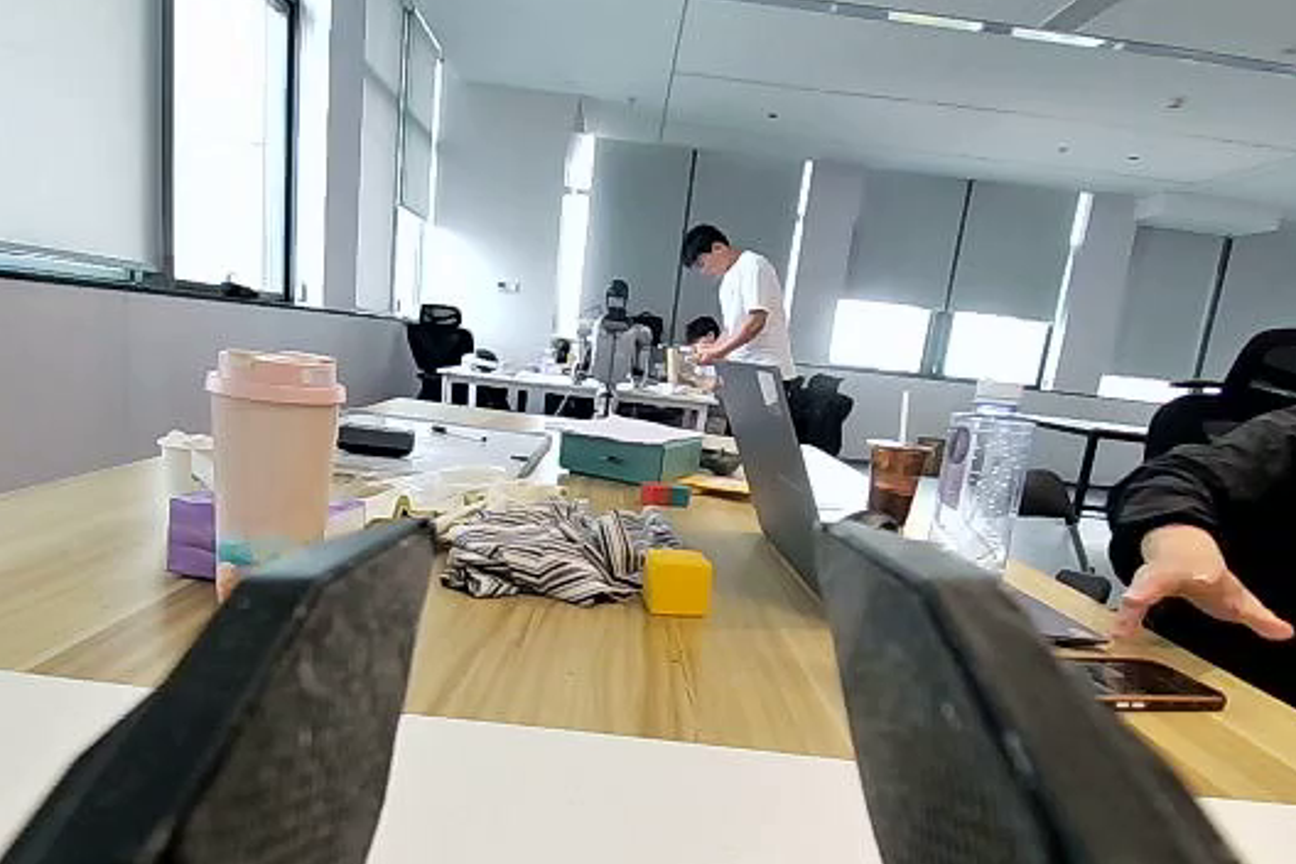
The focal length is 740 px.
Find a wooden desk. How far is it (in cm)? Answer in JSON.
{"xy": [23, 587], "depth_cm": 49.3}
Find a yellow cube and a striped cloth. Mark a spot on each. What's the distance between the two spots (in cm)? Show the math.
Yellow cube: at (676, 582), depth ≈ 57.1 cm
Striped cloth: at (548, 551), depth ≈ 60.6 cm
Offset across the image ≈ 10.3 cm
Depth offset = 60.6 - 57.1 = 3.5 cm
Distance = sqrt(offset across the image^2 + depth offset^2) = sqrt(10.3^2 + 3.5^2) = 10.9 cm
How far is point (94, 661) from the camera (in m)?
0.408
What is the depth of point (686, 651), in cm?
50.8
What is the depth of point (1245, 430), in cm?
81.7
